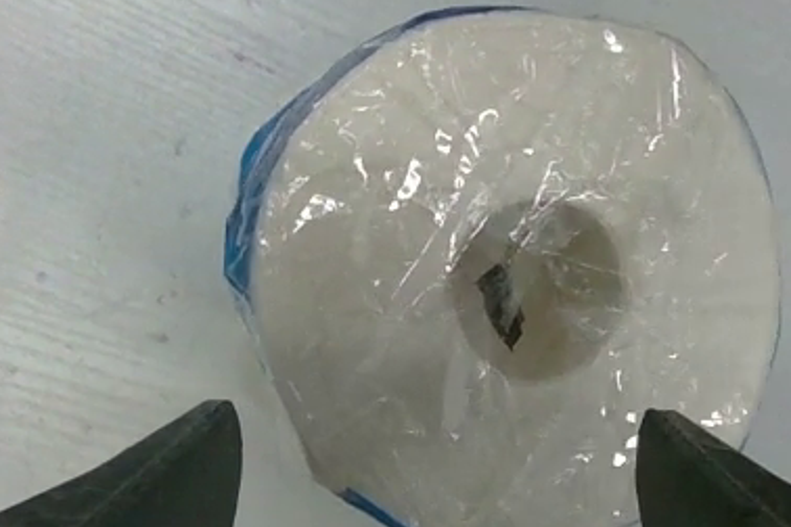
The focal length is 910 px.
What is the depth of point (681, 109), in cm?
16.4
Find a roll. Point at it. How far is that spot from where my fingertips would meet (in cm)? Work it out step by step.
Where the fingertips would meet: at (435, 420), depth ≈ 14.9 cm
Roll: at (507, 256), depth ≈ 15.8 cm
Forward = object depth − fingertip depth = 15.8 − 14.9 = 0.9 cm
Right of the fingertips ≈ 1.2 cm
Down from the fingertips ≈ -2.7 cm
Total distance = √(forward² + right² + down²) = √(0.9² + 1.2² + (-2.7)²) = 3.1 cm
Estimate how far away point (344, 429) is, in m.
0.154
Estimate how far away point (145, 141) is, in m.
0.249
